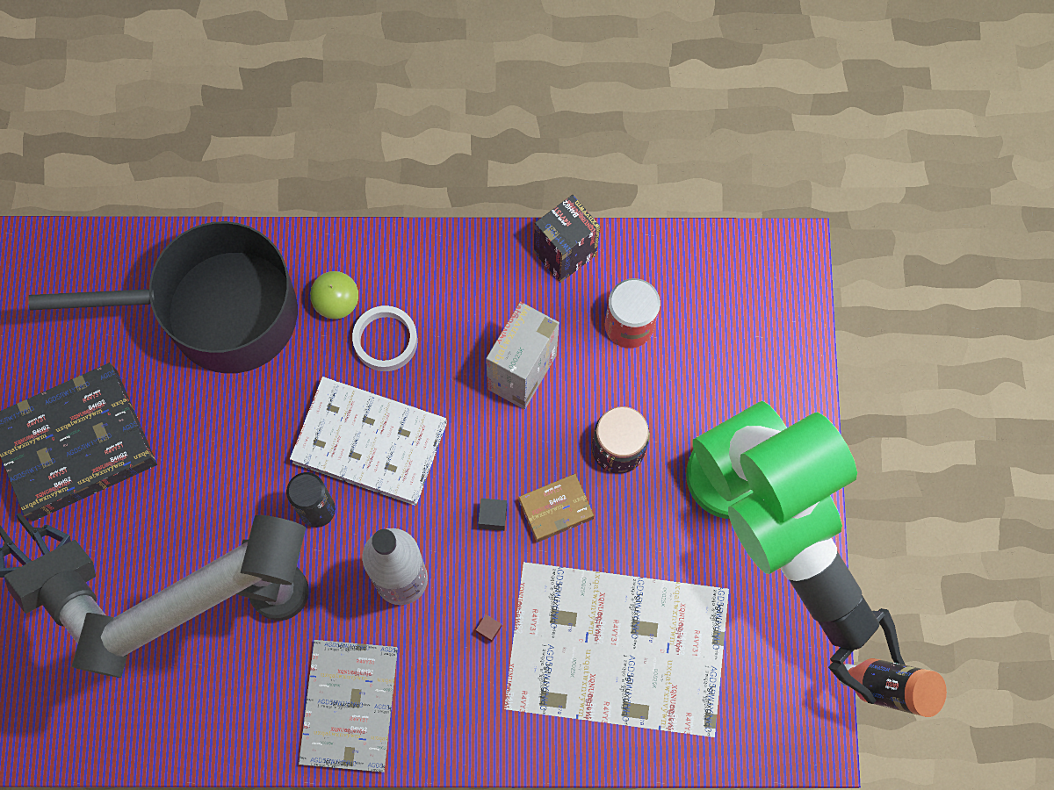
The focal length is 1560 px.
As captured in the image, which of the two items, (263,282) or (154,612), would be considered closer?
(154,612)

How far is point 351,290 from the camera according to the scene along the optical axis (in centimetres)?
230.0

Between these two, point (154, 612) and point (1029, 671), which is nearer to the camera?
point (154, 612)

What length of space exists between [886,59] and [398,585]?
187.1 centimetres

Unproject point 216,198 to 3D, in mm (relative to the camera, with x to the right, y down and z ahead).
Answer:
(-648, -410, 3258)

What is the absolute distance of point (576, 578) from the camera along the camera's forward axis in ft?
7.350

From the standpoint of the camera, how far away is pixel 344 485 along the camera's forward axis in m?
2.276

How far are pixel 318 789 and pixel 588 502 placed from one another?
1027 millimetres

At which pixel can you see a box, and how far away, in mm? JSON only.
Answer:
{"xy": [566, 238], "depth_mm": 2253}

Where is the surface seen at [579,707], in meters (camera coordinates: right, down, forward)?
(0.073, 0.439, 2.191)

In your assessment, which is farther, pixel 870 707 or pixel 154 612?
pixel 870 707

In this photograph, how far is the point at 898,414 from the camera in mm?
3138

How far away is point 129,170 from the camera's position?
327.4 centimetres

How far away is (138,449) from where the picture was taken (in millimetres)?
2241

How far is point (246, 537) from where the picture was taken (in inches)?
88.75

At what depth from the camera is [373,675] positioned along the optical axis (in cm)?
219.0

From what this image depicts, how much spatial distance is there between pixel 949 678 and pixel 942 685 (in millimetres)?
1030

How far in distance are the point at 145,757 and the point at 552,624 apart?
59.7 cm
